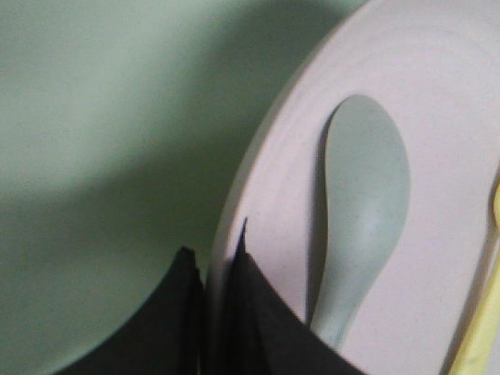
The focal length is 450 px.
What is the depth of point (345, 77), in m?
0.15
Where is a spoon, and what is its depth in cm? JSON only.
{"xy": [367, 165], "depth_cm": 15.8}
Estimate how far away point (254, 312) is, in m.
0.09
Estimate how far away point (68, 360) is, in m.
0.15
